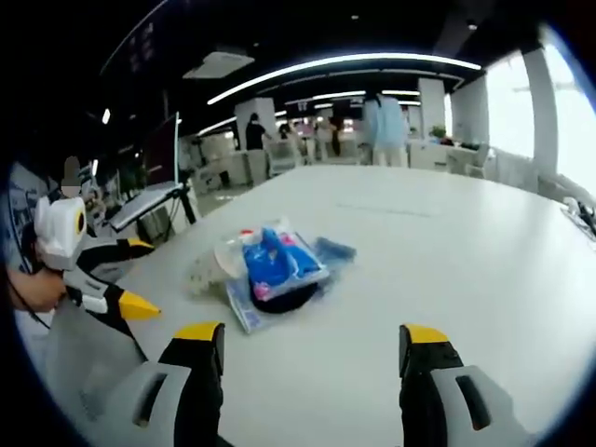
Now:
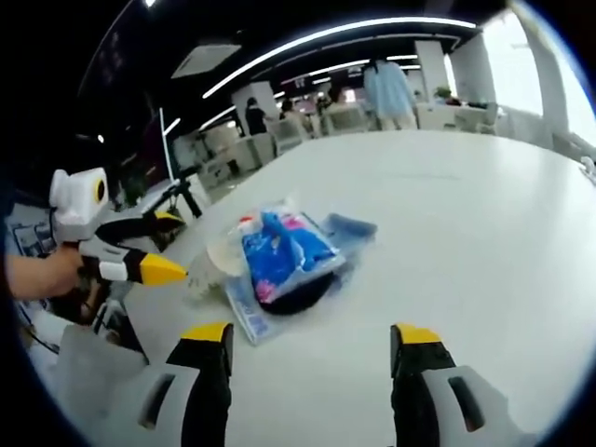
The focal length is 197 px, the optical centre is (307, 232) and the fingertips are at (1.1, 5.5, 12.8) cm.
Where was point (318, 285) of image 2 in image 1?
[305, 292]
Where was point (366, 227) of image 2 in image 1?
[348, 250]
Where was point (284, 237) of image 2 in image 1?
[280, 250]
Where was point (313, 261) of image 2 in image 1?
[303, 272]
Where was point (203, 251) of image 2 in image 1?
[208, 253]
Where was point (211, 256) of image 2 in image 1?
[217, 258]
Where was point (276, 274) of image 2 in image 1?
[272, 278]
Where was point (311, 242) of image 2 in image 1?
[302, 257]
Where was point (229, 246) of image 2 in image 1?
[231, 252]
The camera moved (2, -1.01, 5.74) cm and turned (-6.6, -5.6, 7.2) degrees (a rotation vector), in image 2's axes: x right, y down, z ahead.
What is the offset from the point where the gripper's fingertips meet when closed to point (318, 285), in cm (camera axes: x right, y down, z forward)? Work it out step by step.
Same point in image 1: (305, 292)
Lens distortion: small
Without the rotation = (305, 292) rotated by (6.6, 5.6, -7.2) degrees = (330, 267)
Shift in y = 267 - 285 = -18 px
Pixels from centre = 267 - 232 = 35 px
Depth = (focal length * move down - pixels from centre * move ahead) / shift = (197 * (-1.01) - 35 * 5.74) / (-18) = (-198.97 - 200.9) / (-18) = -399.87 / (-18) = 22.2 cm
Right of the camera: about 1.3 cm
Down from the camera: about 6.2 cm
Offset = (right, down, depth) - fingertips = (1.3, 6.2, 22.2) - (1.1, 5.5, 12.8) = (0.2, 0.7, 9.4) cm
Would the fingertips close on that exact spot? no
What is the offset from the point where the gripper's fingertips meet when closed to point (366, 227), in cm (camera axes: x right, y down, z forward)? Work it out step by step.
Same point in image 1: (348, 250)
Lens distortion: small
Without the rotation = (348, 250) rotated by (6.6, 5.6, -7.2) degrees = (369, 221)
Shift in y = 221 - 227 = -6 px, too small to triangulate
Estimated depth: about 25.8 cm
Right of the camera: about 8.0 cm
Down from the camera: about -0.6 cm
Offset = (right, down, depth) - fingertips = (8.0, -0.6, 25.8) - (1.1, 5.5, 12.8) = (6.9, -6.1, 13.0) cm
Would the fingertips close on that exact spot? no
